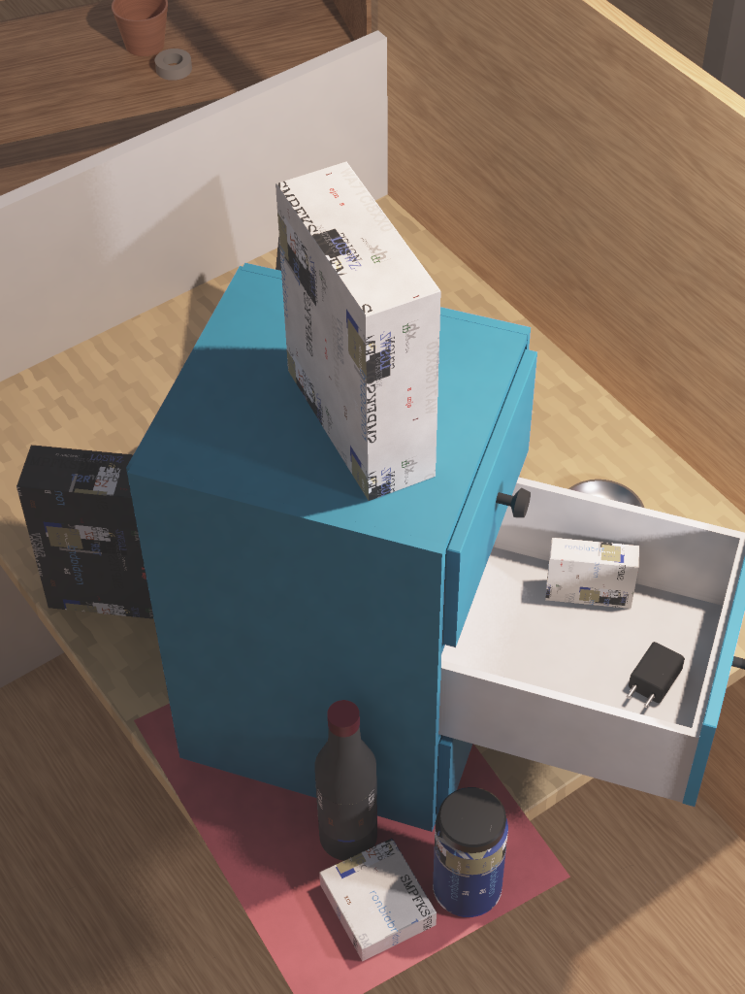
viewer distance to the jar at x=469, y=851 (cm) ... 160
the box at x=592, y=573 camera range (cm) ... 171
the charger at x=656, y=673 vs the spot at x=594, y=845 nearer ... charger at x=656, y=673
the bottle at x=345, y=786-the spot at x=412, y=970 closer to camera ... bottle at x=345, y=786
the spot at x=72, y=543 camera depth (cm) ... 185
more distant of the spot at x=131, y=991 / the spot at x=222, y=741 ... spot at x=131, y=991
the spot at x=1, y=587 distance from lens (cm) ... 245
